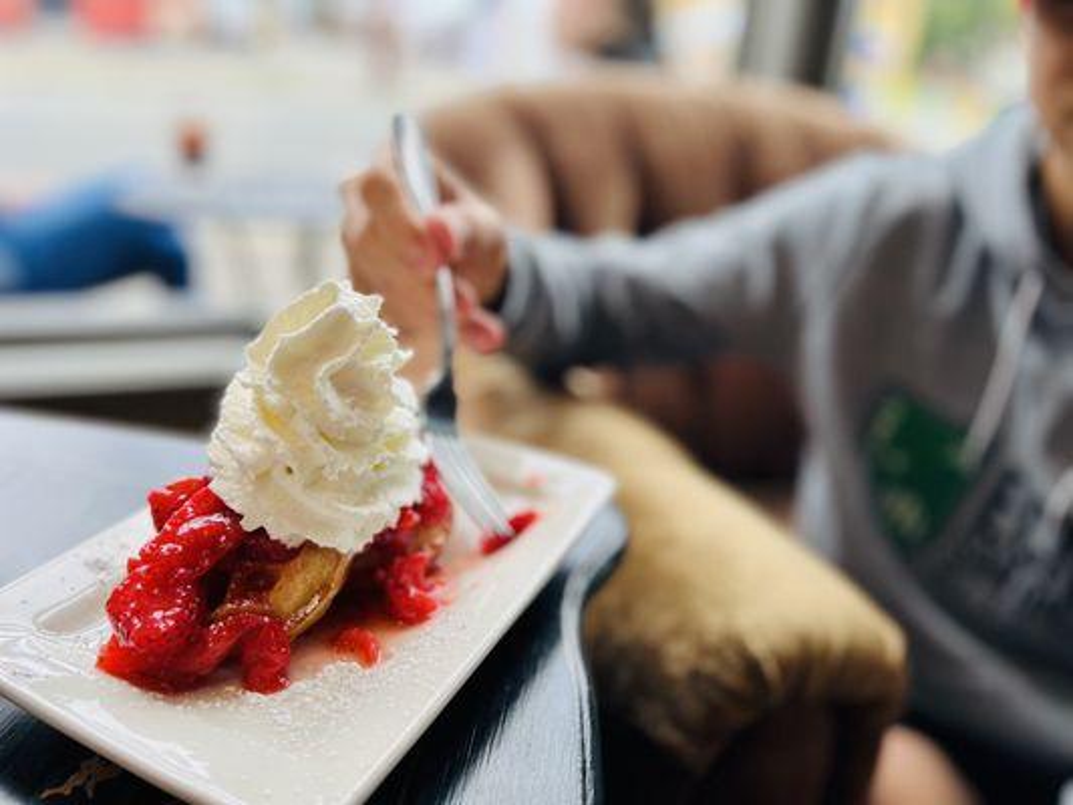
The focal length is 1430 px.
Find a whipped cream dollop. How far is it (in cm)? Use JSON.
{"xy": [321, 425], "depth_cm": 46.5}
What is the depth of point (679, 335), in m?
0.788
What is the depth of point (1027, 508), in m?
0.728
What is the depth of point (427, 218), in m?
0.567
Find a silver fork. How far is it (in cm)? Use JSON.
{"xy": [447, 329], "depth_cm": 57.4}
